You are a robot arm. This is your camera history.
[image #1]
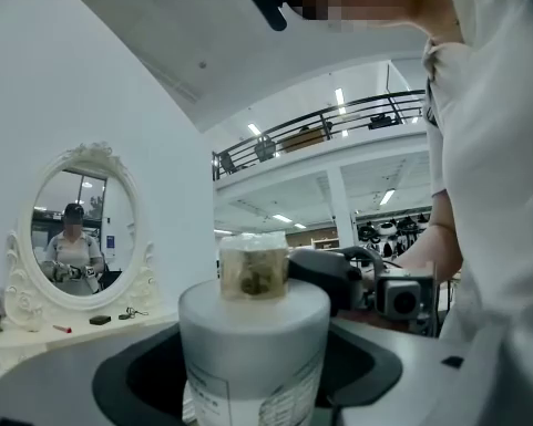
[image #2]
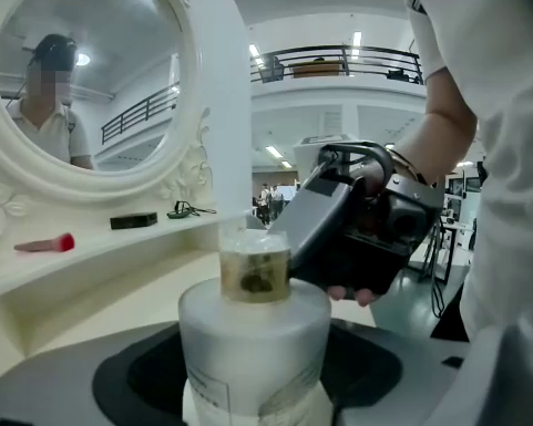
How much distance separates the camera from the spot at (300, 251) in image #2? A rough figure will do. Depth: 0.1 m.
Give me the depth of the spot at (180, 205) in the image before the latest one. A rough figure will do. Maybe 0.9 m.
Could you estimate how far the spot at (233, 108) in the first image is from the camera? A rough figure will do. Depth: 4.5 m.
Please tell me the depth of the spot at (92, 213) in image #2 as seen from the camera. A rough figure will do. Roughly 0.2 m.
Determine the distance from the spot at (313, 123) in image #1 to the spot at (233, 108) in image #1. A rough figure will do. Best guess: 2.5 m.
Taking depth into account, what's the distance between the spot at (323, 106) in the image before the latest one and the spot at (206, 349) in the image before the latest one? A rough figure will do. Straight line: 5.8 m.
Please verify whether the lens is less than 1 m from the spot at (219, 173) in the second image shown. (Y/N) Y
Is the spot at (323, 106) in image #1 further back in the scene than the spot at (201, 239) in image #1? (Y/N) Y
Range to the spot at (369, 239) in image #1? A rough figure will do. It's roughly 2.3 m from the lens.
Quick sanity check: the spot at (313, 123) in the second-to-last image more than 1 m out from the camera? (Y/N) Y
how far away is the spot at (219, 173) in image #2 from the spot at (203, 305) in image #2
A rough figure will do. Around 0.6 m.
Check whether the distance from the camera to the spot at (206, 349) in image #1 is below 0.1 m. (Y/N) Y
